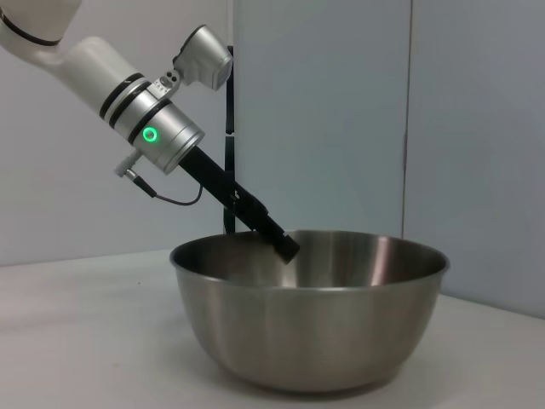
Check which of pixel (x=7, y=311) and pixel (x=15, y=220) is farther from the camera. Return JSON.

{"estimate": "pixel (x=15, y=220)"}

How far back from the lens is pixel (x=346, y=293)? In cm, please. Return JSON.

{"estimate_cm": 33.0}

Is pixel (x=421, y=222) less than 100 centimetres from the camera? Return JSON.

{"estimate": true}

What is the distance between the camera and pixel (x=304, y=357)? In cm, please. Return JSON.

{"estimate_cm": 34.5}

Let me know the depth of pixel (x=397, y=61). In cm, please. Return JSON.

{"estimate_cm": 65.8}

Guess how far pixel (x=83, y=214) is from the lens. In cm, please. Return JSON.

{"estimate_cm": 82.4}

